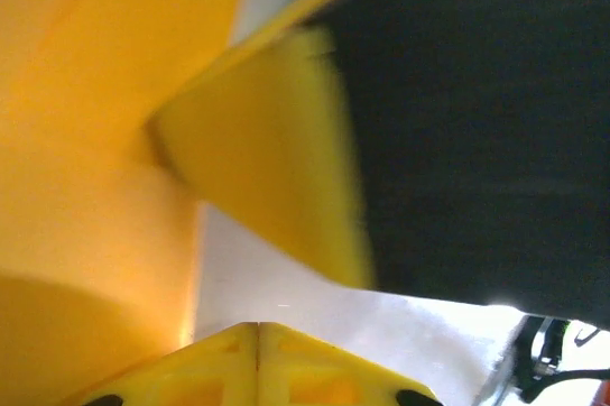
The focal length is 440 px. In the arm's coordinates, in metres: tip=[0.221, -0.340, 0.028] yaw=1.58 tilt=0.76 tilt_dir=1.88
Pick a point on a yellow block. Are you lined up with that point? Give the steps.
Yellow block: pixel (61, 255)
Going straight down, the gripper lands at: (224, 323)
Error right in the image ≈ -0.034 m
Error up in the image ≈ 0.028 m
Image right, in the arm's axes = (cos(yaw), sin(yaw)) = (cos(1.58), sin(1.58)) = (-0.009, 1.000)
Image up, in the arm's axes = (-sin(yaw), cos(yaw)) = (-1.000, -0.009)
Move = error right * image right + error up * image up = -0.034 * (-0.009, 1.000) + 0.028 * (-1.000, -0.009) = (-0.028, -0.034) m
Goal = tip + move = (0.221, -0.340) + (-0.028, -0.034) = (0.193, -0.374) m
Distance to move = sqrt((-0.028)^2 + (-0.034)^2) = 0.044 m
Lined up (within 0.02 m)? 0.044 >= 0.02, so no
